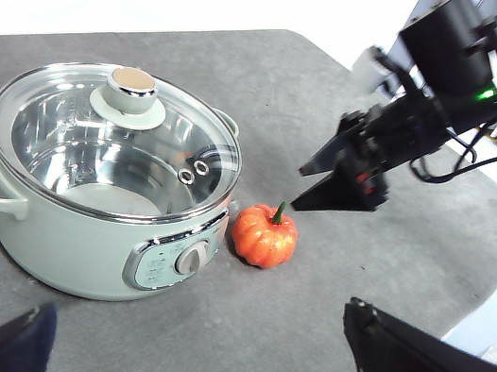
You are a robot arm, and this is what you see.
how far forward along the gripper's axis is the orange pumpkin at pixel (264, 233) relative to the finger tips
36.6 cm.
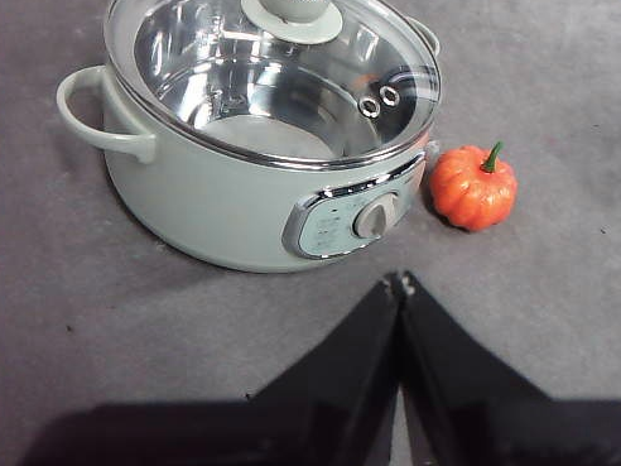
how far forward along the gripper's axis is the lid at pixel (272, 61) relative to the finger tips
38.6 cm.
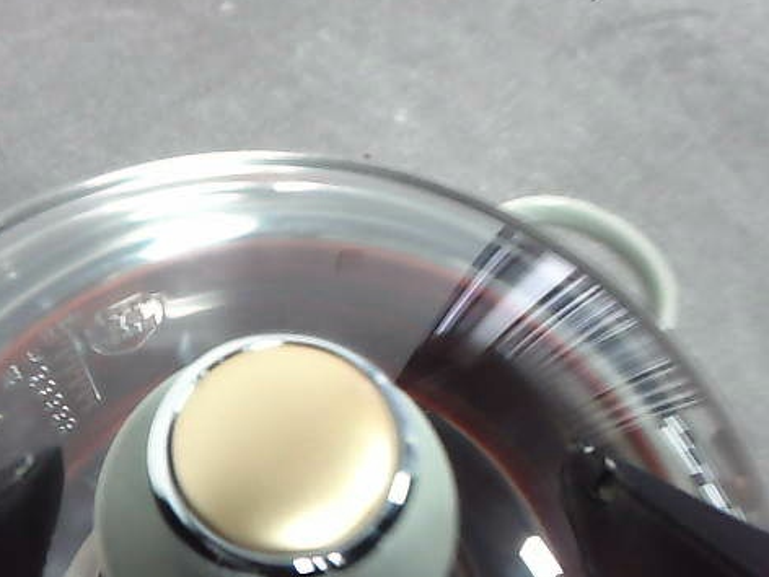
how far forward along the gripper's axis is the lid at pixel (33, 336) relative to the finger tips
8.5 cm.
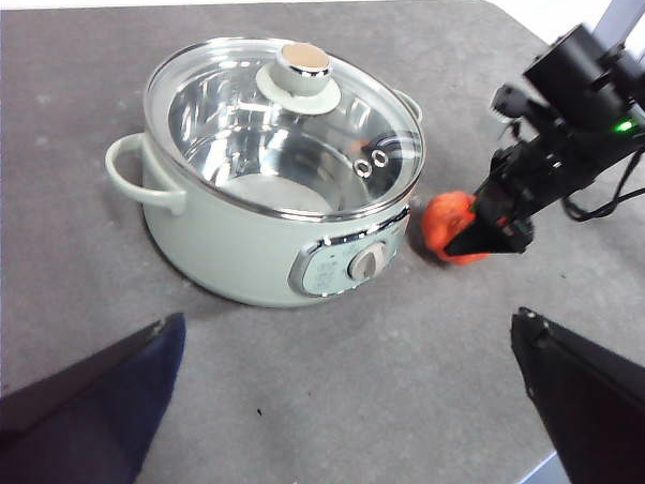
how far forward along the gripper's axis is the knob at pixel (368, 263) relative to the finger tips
25.2 cm.
